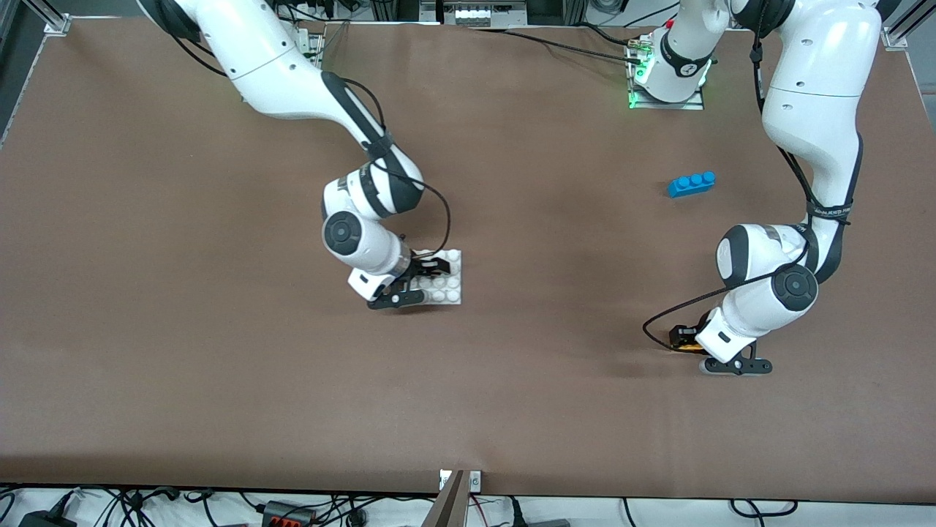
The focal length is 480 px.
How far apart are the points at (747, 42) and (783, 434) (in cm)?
103.8
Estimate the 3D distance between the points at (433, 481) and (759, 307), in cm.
67.7
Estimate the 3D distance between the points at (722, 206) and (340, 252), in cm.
92.4
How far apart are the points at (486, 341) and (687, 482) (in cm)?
49.0
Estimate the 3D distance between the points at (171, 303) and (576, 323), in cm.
92.0
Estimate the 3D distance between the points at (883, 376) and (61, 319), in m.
1.817
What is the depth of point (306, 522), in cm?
91.6
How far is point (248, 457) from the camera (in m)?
0.979
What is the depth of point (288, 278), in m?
1.111
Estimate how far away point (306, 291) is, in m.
1.095
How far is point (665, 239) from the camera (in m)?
1.133
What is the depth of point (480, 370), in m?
1.039
